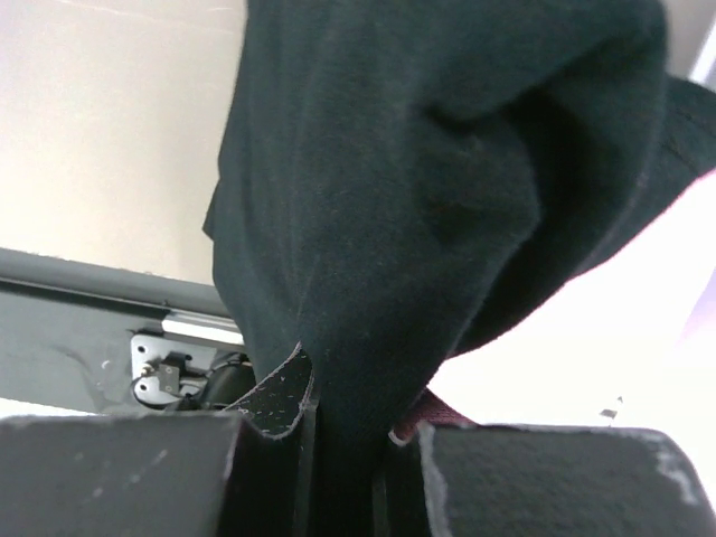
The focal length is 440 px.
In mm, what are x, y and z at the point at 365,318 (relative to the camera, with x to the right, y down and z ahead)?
(2, 10, 95)

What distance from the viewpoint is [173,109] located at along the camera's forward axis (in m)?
0.29

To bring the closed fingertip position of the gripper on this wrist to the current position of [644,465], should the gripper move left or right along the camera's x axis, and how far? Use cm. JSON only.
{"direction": "right", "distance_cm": 2.5}

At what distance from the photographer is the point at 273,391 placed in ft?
0.29

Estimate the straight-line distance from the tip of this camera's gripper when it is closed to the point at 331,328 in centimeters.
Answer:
5.2

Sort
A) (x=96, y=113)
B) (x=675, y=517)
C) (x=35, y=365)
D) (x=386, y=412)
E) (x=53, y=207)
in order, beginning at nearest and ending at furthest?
(x=675, y=517)
(x=386, y=412)
(x=96, y=113)
(x=53, y=207)
(x=35, y=365)

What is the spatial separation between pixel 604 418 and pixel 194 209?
0.38 m

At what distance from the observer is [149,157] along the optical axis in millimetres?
306

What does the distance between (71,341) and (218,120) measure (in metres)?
0.23

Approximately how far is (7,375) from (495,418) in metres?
0.43

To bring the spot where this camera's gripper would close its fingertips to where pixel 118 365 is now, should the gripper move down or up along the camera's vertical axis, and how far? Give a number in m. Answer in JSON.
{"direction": "down", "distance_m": 0.060}

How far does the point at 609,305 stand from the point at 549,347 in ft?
0.18

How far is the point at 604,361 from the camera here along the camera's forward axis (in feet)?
1.17

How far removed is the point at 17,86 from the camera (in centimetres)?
29.0

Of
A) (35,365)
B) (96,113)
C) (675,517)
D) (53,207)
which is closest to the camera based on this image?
(675,517)

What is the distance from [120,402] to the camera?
0.39 metres

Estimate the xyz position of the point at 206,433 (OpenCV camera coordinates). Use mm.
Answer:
(-12, 12, 33)

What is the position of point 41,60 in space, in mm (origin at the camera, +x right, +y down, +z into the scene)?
(-206, -138, 283)

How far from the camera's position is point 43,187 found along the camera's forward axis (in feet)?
1.05

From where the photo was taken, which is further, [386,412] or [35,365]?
[35,365]

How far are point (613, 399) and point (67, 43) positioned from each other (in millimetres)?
489

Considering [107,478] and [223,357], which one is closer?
[107,478]

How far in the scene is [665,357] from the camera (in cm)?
34.3

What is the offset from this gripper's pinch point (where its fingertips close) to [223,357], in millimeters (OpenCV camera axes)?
(-107, 49, 209)

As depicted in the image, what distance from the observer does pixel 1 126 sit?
30.2 cm

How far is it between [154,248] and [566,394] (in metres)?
0.36

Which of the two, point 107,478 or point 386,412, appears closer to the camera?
point 107,478
